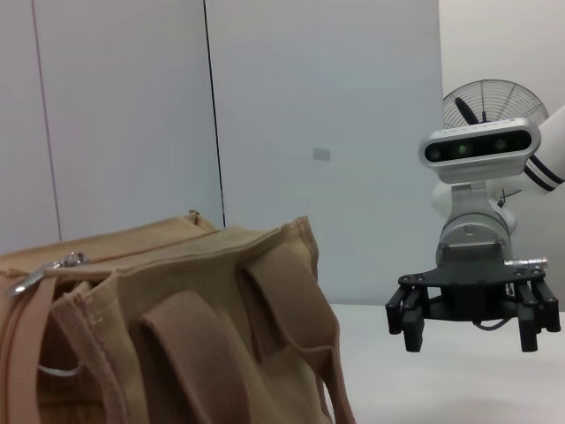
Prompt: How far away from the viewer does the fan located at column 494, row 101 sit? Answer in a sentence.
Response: It's about 2.605 m away.

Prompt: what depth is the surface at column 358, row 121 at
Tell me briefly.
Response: Somewhere near 0.953 m.

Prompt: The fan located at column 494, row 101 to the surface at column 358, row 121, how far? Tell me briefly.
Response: Best guess: 1.920 m.

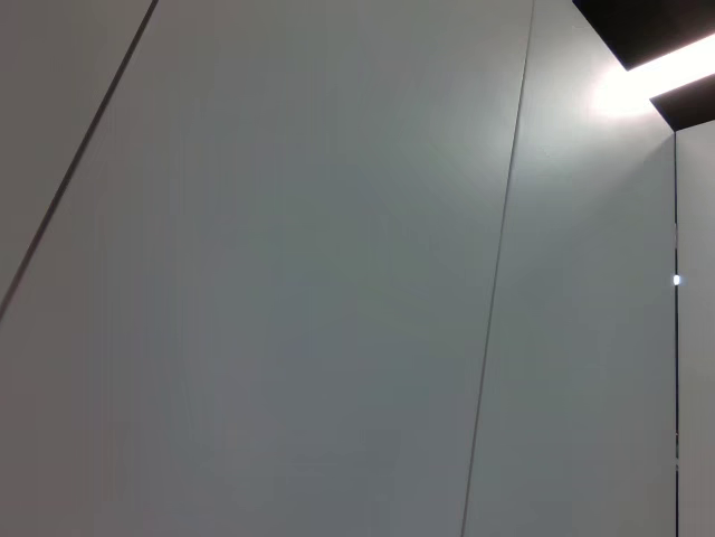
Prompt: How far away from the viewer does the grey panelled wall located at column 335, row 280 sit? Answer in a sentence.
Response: It's about 0.523 m away.

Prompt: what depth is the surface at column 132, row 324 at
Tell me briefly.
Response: Somewhere near 0.410 m.

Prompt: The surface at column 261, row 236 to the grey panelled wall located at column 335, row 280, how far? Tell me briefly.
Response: Best guess: 0.074 m.

